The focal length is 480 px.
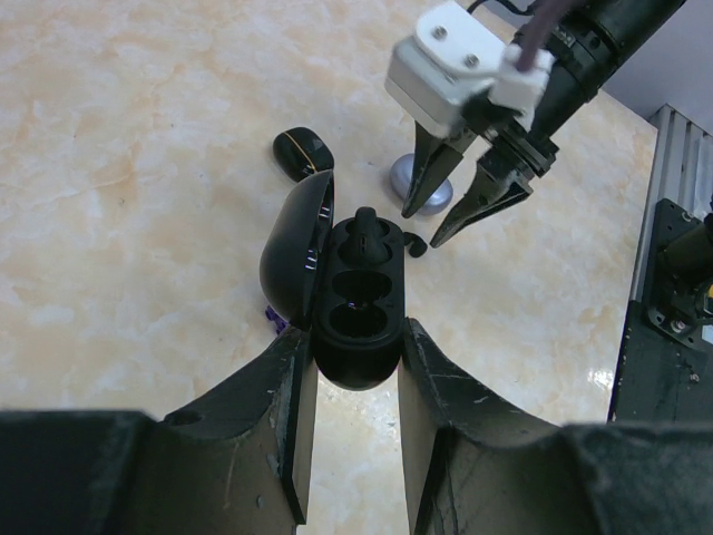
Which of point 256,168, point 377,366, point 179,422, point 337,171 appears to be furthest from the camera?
point 337,171

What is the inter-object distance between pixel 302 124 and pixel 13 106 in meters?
0.232

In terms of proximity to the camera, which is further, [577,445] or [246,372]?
[246,372]

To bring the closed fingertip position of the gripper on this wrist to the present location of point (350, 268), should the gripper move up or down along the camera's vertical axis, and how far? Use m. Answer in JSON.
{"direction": "up", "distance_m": 0.019}

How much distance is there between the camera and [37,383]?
0.954 feet

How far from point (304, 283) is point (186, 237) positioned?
0.277 meters

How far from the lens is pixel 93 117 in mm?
385

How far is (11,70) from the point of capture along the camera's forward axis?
378 mm

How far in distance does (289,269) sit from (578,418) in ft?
1.266

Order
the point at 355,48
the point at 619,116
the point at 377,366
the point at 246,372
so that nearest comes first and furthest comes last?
the point at 246,372 < the point at 377,366 < the point at 355,48 < the point at 619,116

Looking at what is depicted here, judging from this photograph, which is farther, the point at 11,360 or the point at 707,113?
the point at 707,113

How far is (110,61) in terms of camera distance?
1.359 ft

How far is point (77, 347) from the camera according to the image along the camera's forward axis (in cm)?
30.7

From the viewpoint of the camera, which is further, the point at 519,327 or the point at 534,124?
the point at 519,327

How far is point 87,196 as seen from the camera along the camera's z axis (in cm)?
35.4

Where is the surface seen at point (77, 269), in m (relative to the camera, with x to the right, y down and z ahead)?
(-0.192, 0.001, 0.329)

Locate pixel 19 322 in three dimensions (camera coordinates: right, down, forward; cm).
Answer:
(-21.4, 3.5, 30.2)

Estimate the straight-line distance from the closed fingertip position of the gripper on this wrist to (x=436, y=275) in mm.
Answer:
292

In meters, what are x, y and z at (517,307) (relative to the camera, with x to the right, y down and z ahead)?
(0.150, 0.037, 0.448)

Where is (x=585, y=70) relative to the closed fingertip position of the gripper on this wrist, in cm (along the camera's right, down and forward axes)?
(12.6, -12.7, 11.3)

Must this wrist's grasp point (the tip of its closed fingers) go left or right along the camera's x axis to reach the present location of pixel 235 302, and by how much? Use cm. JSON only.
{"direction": "left", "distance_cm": 8.9}

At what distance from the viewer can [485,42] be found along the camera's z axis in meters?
0.211

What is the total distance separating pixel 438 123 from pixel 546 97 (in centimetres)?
9.1

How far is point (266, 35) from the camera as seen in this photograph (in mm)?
495

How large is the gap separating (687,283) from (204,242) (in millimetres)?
499

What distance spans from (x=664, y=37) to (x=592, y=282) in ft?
1.357

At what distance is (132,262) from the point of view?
1.127ft
